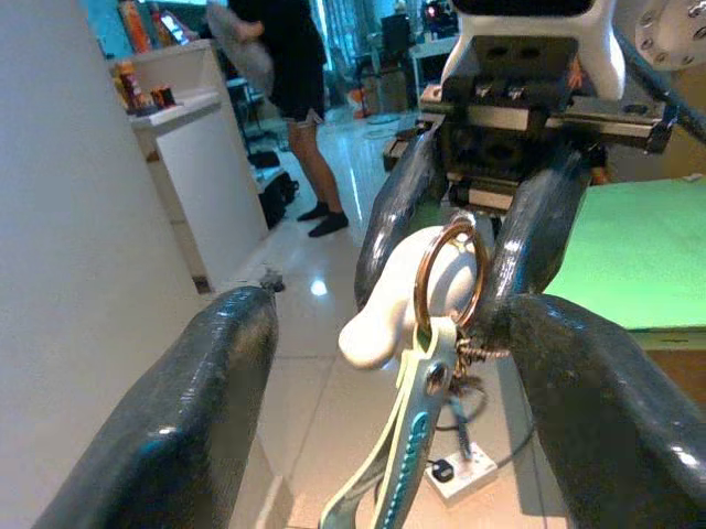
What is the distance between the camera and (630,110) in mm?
124

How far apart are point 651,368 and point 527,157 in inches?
3.60

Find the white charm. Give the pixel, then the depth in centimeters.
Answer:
[394,293], 10.5 centimeters

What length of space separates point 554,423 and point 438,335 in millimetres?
27

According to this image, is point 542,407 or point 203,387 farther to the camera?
point 542,407

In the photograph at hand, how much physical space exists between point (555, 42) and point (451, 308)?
86mm

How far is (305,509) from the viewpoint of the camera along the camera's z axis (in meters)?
0.949

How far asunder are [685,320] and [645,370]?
1.719ft

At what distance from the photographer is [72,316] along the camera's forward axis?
0.493 m

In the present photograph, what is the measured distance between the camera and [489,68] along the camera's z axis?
140 millimetres

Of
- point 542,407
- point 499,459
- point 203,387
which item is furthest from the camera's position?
point 499,459

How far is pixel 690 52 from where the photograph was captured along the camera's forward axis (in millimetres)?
186

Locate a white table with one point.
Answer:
[188, 165]

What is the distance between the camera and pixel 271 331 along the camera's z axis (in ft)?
0.305

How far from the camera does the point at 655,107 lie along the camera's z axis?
120 mm

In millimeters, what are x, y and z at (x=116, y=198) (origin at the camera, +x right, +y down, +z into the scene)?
(-306, -85, 568)

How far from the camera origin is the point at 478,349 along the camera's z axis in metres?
0.106

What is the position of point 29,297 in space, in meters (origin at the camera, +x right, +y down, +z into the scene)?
(-0.328, 0.031, 0.447)

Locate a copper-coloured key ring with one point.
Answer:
[447, 276]

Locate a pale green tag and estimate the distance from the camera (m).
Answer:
(397, 462), 0.095 m
